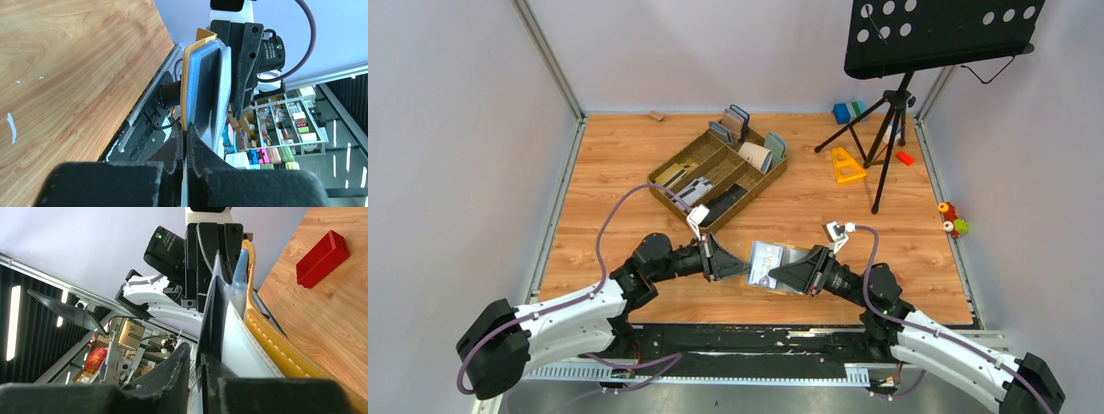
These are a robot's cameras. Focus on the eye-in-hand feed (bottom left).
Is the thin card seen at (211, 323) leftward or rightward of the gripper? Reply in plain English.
Horizontally, the thin card seen at (211, 323) is offset from the gripper to the right.
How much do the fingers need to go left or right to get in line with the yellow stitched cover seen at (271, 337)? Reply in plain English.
In the left-right direction, the yellow stitched cover seen at (271, 337) is displaced from the claw by 38 mm to the right.
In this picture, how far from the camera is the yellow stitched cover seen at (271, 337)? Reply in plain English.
Measured from the camera, the yellow stitched cover seen at (271, 337) is 97 mm away.
